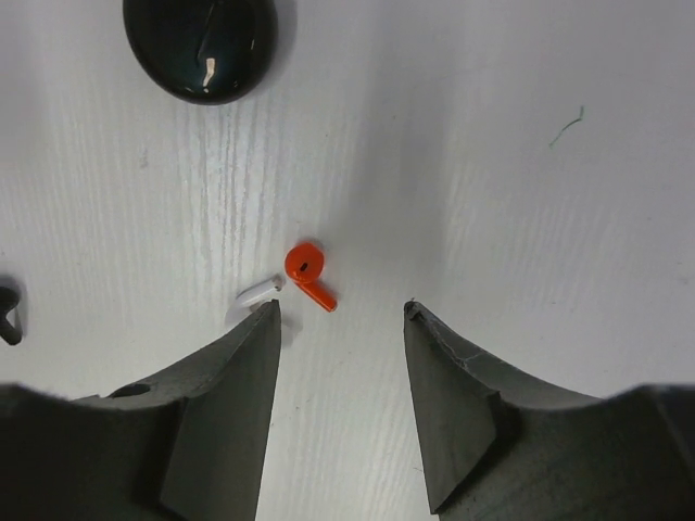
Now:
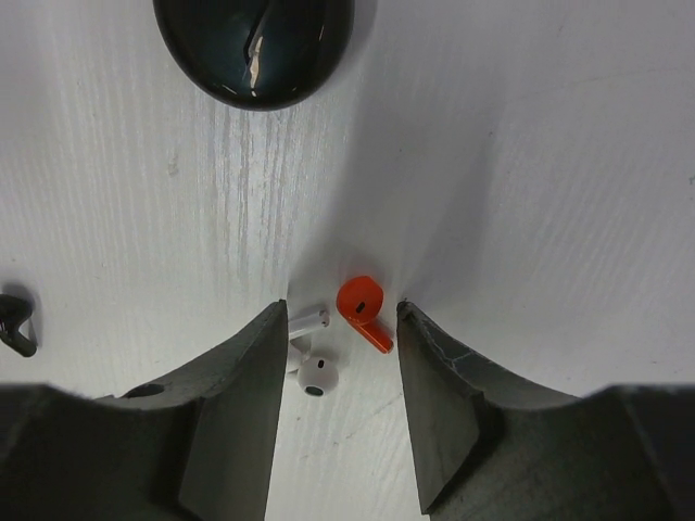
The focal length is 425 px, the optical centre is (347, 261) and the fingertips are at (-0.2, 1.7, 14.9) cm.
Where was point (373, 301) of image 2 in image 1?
[315, 262]
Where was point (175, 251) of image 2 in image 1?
[147, 234]
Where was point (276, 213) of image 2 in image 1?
[231, 194]
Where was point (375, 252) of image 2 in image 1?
[313, 220]
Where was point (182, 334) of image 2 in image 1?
[155, 311]
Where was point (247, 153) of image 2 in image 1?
[204, 144]
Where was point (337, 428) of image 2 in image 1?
[297, 392]
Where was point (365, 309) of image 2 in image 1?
[308, 269]
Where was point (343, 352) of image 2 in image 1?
[297, 317]
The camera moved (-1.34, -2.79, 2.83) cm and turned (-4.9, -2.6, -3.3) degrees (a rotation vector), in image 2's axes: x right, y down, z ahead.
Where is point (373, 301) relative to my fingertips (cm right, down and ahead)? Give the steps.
Match in image 1: (315, 262)
Lens distortion: small
Corrected for the turn = (315, 262) rotated by (4.9, 2.6, 3.3) degrees = (335, 224)
Disparity in y = 224 - 301 = -77 px
Pixels from centre = 224 - 261 = -37 px
Depth = (focal length · move down - pixels from centre · move ahead) / disparity = (425 · (-2.79) - (-37) · 2.83) / (-77) = (-1185.75 - (-104.71)) / (-77) = -1081.04 / (-77) = 14.0 cm
Right of the camera = (x - centre x) · depth / focal length = (373 - 347) · 14.0 / 425 = 0.9 cm
Down from the camera = (y - centre y) · depth / focal length = (301 - 261) · 14.0 / 425 = 1.3 cm
From the fingertips = (right, down, depth) - fingertips = (0.9, 1.3, 14.0) - (-0.2, 1.7, 14.9) = (1.1, -0.4, -0.9) cm
Between the fingers? yes
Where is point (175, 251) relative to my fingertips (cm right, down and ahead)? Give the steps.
Match in image 1: (147, 234)
Lens distortion: small
Corrected for the turn = (147, 234) rotated by (4.9, 2.6, 3.3) degrees = (171, 187)
Disparity in y = 187 - 251 = -64 px
Pixels from centre = 187 - 261 = -74 px
Depth = (focal length · move down - pixels from centre · move ahead) / disparity = (425 · (-2.79) - (-74) · 2.83) / (-64) = (-1185.75 - (-209.42)) / (-64) = -976.33 / (-64) = 15.3 cm
Right of the camera = (x - centre x) · depth / focal length = (175 - 347) · 15.3 / 425 = -6.2 cm
Down from the camera = (y - centre y) · depth / focal length = (251 - 261) · 15.3 / 425 = -0.4 cm
From the fingertips = (right, down, depth) - fingertips = (-6.2, -0.4, 15.3) - (-0.2, 1.7, 14.9) = (-6.0, -2.1, 0.4) cm
Between the fingers? no
